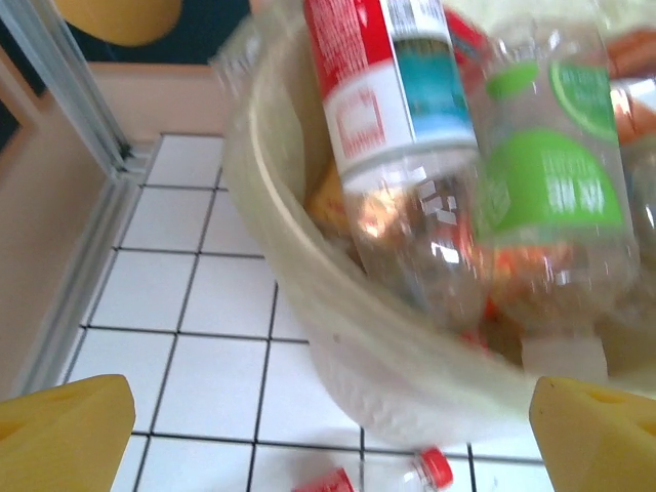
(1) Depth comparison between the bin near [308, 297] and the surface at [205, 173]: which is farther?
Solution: the surface at [205, 173]
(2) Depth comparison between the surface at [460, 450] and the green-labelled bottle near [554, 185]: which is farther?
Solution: the surface at [460, 450]
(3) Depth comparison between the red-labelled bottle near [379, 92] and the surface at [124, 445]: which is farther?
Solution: the red-labelled bottle near [379, 92]
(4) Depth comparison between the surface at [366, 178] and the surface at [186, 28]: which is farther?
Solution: the surface at [186, 28]
